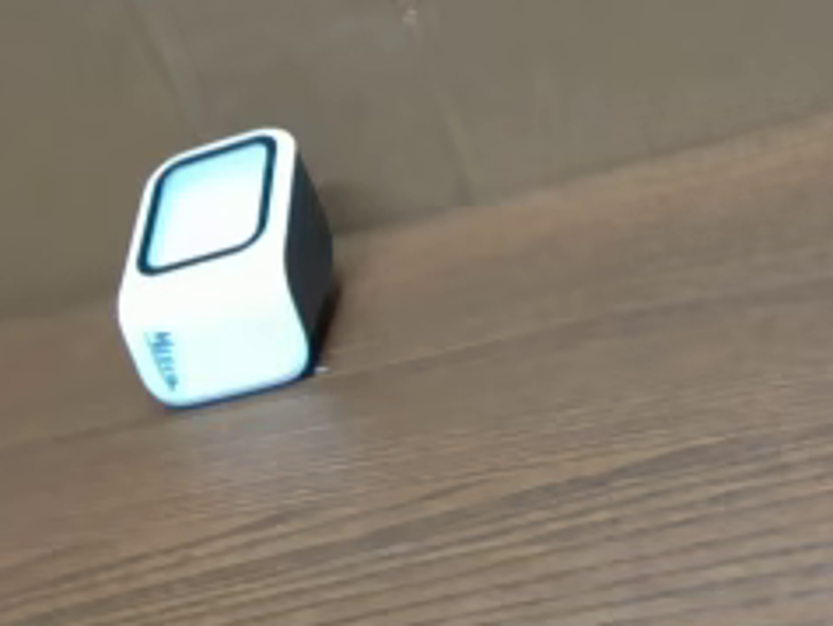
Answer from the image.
Which side edge of the image, left or right, would the scanner at <222, 267> reach if pushed sideways along the longest route out?
Answer: right
Which side of centre would the scanner at <222, 267> appear on in a copy of this photo wrongly mirrored left-to-right once, left or right?
Answer: right
